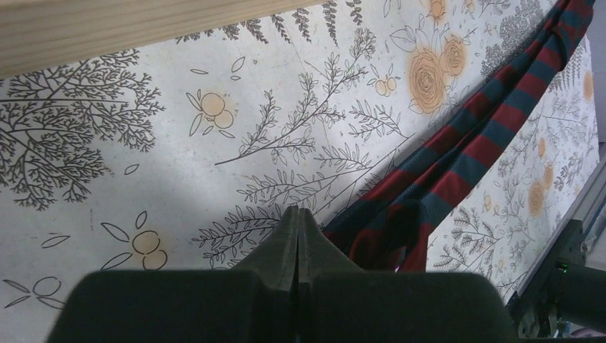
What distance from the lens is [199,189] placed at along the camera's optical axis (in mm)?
127

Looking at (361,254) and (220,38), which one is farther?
(361,254)

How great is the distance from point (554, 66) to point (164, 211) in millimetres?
375

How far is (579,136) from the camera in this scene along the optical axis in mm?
402

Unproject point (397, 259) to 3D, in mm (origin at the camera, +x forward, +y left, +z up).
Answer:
(182, -55, -50)

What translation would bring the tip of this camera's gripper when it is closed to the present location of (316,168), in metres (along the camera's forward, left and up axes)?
(0.012, -0.008, 0.022)

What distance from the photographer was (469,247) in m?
0.25

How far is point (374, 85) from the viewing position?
18.3 centimetres

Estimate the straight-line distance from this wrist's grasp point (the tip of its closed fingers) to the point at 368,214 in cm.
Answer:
4.8

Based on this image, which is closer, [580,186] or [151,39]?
[151,39]

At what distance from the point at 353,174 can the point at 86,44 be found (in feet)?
0.44

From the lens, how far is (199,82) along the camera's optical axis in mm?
126

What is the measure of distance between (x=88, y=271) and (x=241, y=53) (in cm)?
10.4

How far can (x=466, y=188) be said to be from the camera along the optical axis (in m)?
0.22

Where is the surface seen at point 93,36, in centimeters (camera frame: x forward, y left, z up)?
(10.5, 7.3, 4.8)

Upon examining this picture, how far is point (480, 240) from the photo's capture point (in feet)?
0.86

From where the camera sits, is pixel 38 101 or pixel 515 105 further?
pixel 515 105

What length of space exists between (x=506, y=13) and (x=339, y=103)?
0.733ft

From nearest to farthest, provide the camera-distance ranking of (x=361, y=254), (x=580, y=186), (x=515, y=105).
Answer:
(x=361, y=254), (x=515, y=105), (x=580, y=186)

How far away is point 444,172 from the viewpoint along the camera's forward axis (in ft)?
0.70

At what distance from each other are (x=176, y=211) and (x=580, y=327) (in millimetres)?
449

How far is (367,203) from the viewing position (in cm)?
17.8

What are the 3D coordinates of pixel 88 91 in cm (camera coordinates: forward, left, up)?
(10.5, 7.4, 2.9)

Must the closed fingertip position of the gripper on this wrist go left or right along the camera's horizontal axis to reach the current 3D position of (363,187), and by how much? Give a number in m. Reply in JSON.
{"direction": "right", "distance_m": 0.037}

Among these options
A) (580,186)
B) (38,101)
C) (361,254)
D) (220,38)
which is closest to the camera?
(38,101)

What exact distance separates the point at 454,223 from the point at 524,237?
5.48 inches

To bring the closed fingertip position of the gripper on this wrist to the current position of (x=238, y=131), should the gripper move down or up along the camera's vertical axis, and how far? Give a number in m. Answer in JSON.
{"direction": "up", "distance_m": 0.038}
